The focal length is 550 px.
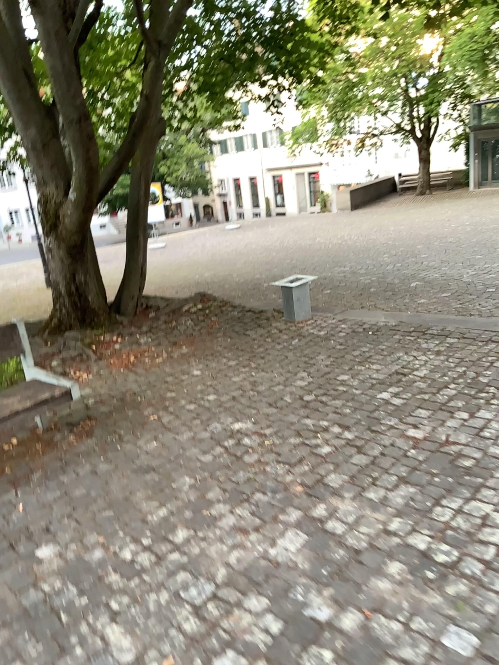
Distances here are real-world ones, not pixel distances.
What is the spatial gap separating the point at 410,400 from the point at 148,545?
183 centimetres

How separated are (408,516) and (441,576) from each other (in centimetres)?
35

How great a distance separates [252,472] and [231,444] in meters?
0.37

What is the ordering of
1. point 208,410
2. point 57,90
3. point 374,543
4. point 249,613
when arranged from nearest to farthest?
point 249,613 → point 374,543 → point 208,410 → point 57,90

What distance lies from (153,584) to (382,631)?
855 millimetres

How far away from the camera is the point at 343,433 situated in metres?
3.07

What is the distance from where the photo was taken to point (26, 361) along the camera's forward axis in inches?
137

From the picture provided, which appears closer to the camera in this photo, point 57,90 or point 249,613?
point 249,613

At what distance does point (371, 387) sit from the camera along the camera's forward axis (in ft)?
12.0

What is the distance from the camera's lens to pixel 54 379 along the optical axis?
10.5 feet

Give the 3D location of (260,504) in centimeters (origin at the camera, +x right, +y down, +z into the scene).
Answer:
(4, 79, 251)

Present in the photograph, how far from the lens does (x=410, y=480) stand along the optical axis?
99.6 inches

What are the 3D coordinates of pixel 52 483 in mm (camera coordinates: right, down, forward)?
(-1056, 812, 2945)

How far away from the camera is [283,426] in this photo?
3.27 meters

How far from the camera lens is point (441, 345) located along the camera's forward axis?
14.1 feet

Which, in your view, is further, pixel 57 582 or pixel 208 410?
pixel 208 410

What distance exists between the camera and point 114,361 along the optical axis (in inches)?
193

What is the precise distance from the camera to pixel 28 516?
2652 mm

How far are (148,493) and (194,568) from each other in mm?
657

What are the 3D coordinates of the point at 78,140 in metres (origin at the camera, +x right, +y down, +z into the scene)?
(-1.39, -1.54, 4.47)

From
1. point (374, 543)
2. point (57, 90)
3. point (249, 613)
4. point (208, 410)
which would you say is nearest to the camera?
point (249, 613)

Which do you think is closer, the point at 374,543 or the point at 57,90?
the point at 374,543

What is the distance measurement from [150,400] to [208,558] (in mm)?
1861
